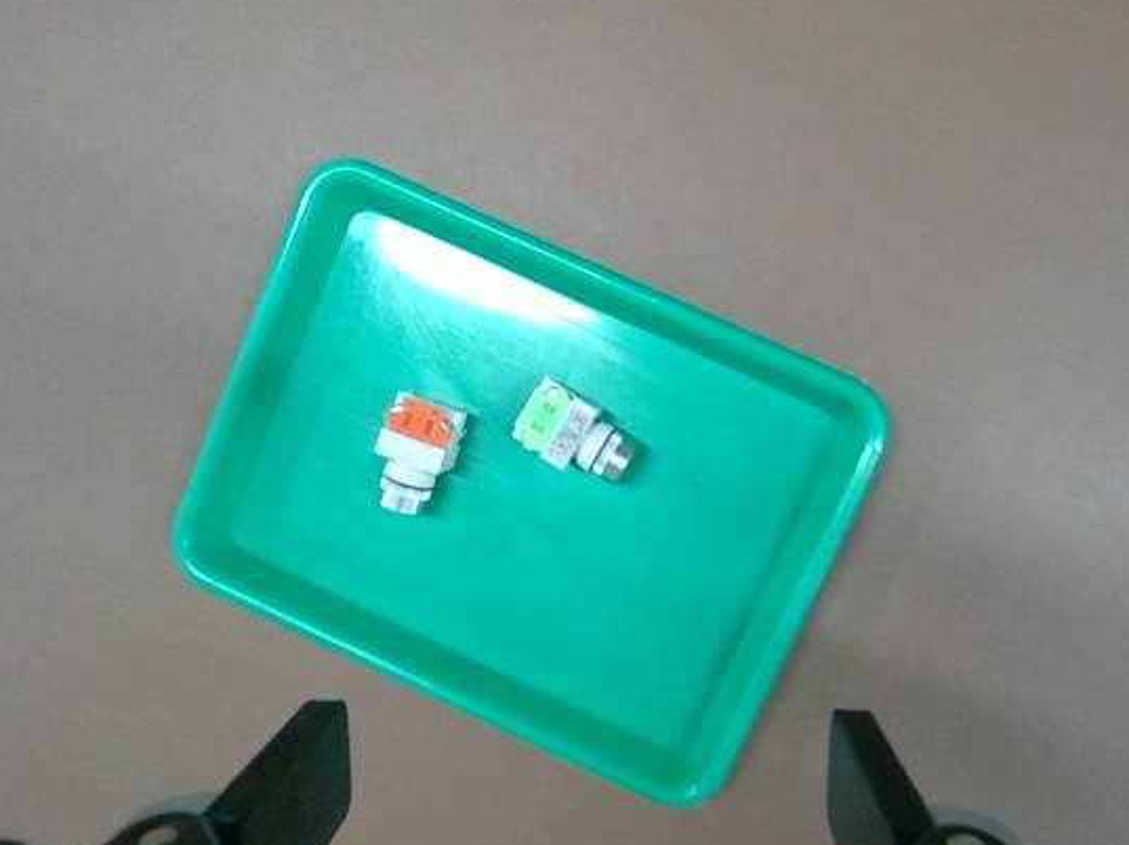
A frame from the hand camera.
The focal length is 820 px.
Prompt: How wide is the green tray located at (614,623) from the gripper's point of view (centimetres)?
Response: approximately 33.7 cm

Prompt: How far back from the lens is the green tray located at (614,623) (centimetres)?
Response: approximately 46.4 cm

